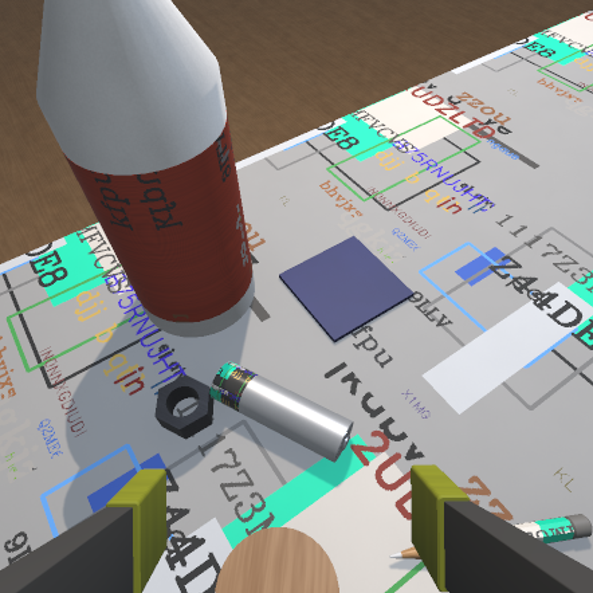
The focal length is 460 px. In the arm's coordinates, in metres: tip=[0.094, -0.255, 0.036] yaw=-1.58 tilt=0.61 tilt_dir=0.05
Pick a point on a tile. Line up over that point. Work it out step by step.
Tile: at (345, 287)
Where the gripper would land if lowered straight down: (293, 529)
Error right in the picture ≈ 0.032 m
Error up in the picture ≈ 0.139 m
Picture right, in the arm's axes = (cos(yaw), sin(yaw)) = (cos(-1.58), sin(-1.58)) = (-0.009, -1.000)
Picture up, in the arm's axes = (-sin(yaw), cos(yaw)) = (1.000, -0.009)
Move = error right × picture right + error up × picture up = 0.032 × (-0.009, -1.000) + 0.139 × (1.000, -0.009) = (0.139, -0.033) m
New position = tip + move = (0.094, -0.255) + (0.139, -0.033) = (0.233, -0.288) m
Distance to move = √(0.139² + (-0.033)²) = 0.143 m
Lined up to begin with (within 0.02 m)? 0.143 ≥ 0.02, so no
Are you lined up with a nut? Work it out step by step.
Nut: at (175, 397)
Where the gripper would land if lowered straight down: (293, 529)
Error right in the picture ≈ -0.062 m
Error up in the picture ≈ 0.068 m
Picture right, in the arm's axes = (cos(yaw), sin(yaw)) = (cos(-1.58), sin(-1.58)) = (-0.009, -1.000)
Picture up, in the arm's axes = (-sin(yaw), cos(yaw)) = (1.000, -0.009)
Move = error right × picture right + error up × picture up = -0.062 × (-0.009, -1.000) + 0.068 × (1.000, -0.009) = (0.069, 0.061) m
New position = tip + move = (0.094, -0.255) + (0.069, 0.061) = (0.163, -0.194) m
Distance to move = √(0.069² + 0.061²) = 0.092 m
Lined up (within 0.02 m)? 0.092 ≥ 0.02, so no
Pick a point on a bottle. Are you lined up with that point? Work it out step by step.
Bottle: at (150, 154)
Where the gripper would land if lowered straight down: (293, 529)
Error right in the picture ≈ -0.047 m
Error up in the picture ≈ 0.111 m
Picture right, in the arm's axes = (cos(yaw), sin(yaw)) = (cos(-1.58), sin(-1.58)) = (-0.009, -1.000)
Picture up, in the arm's axes = (-sin(yaw), cos(yaw)) = (1.000, -0.009)
Move = error right × picture right + error up × picture up = -0.047 × (-0.009, -1.000) + 0.111 × (1.000, -0.009) = (0.111, 0.046) m
New position = tip + move = (0.094, -0.255) + (0.111, 0.046) = (0.205, -0.209) m
Distance to move = √(0.111² + 0.046²) = 0.120 m
Lined up (within 0.02 m)? 0.120 ≥ 0.02, so no
